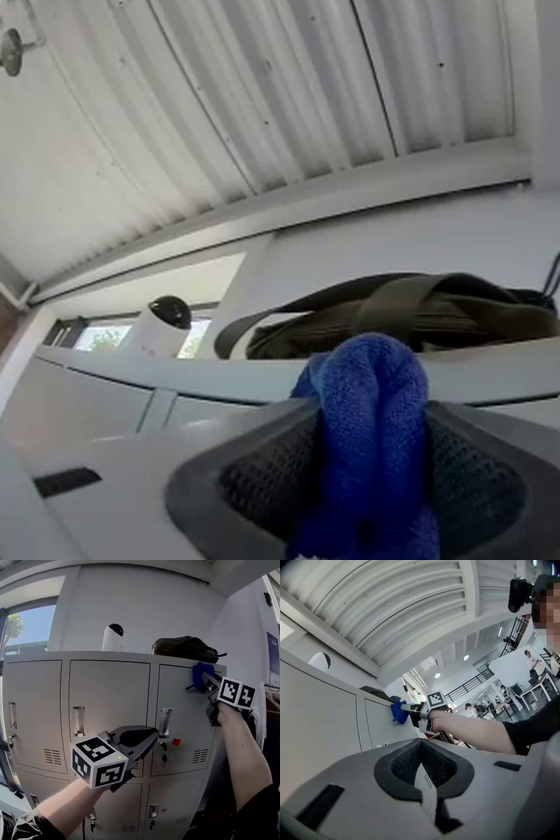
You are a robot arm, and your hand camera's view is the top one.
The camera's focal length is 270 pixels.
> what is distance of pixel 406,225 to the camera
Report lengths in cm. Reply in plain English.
Pixel 406,225 sits 89.1 cm from the camera.
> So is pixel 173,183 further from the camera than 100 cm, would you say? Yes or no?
yes
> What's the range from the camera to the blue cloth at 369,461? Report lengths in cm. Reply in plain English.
From where the picture was taken, the blue cloth at 369,461 is about 7.8 cm away.
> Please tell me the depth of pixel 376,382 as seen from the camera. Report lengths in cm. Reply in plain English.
The distance between the lens and pixel 376,382 is 8.9 cm.
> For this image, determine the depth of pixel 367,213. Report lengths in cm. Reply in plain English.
Along the camera's viewing axis, pixel 367,213 is 105.8 cm out.
